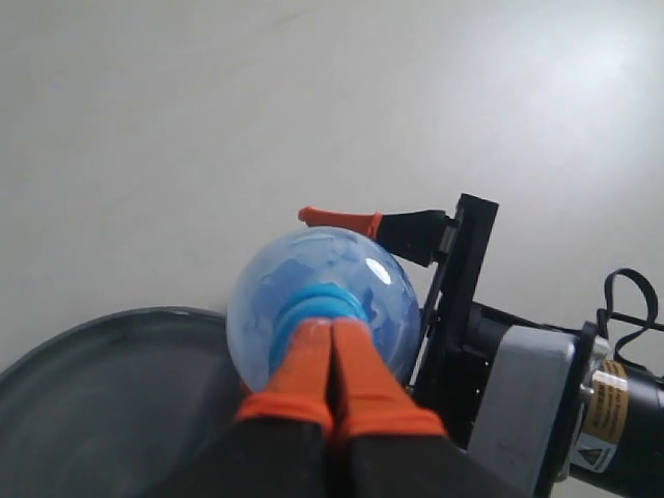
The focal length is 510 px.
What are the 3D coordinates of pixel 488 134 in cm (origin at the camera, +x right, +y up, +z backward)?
(15.3, 8.9, -49.7)

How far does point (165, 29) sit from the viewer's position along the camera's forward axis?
444 mm

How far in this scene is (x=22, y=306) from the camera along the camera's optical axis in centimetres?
34.2

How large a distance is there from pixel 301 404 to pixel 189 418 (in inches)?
11.59

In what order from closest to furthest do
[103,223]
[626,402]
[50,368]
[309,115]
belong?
1. [626,402]
2. [50,368]
3. [103,223]
4. [309,115]

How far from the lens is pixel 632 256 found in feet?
1.613

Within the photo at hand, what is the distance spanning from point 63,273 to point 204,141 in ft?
0.473

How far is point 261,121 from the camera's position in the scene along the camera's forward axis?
0.437 metres

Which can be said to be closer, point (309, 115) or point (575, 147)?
point (309, 115)

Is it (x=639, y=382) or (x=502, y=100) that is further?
(x=502, y=100)

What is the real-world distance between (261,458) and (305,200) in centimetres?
35.9

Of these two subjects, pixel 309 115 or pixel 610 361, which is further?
pixel 309 115

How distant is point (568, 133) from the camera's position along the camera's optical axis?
1.722 feet

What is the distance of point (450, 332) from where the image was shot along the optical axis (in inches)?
8.81

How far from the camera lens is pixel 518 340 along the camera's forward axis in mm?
172

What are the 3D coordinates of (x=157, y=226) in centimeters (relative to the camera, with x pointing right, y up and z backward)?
(-12.9, 0.0, -38.3)

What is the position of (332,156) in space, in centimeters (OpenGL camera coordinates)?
(0.2, 6.1, -44.3)

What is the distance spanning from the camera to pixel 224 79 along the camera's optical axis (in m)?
0.442

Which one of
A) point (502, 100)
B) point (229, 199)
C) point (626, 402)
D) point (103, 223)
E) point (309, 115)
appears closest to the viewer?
point (626, 402)

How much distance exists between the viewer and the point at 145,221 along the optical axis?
1.255 feet

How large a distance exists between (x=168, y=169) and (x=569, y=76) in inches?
16.85

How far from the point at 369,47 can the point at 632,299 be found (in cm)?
33.9

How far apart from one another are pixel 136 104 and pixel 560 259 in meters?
0.391
